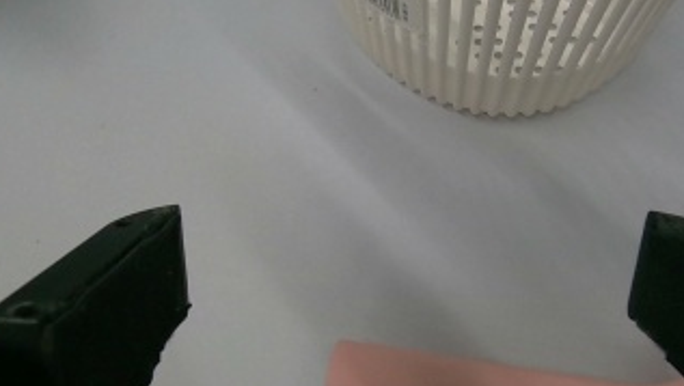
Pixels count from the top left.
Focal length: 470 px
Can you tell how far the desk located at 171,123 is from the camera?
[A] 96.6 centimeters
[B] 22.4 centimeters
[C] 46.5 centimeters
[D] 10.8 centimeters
B
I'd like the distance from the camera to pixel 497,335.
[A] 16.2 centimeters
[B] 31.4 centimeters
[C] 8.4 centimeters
A
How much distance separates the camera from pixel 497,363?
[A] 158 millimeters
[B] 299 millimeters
A
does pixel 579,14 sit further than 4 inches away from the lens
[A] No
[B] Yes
B
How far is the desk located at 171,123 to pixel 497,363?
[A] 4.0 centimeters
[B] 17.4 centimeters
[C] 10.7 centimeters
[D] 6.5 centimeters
B
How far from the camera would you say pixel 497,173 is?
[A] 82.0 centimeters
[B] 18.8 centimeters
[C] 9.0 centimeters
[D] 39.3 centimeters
B
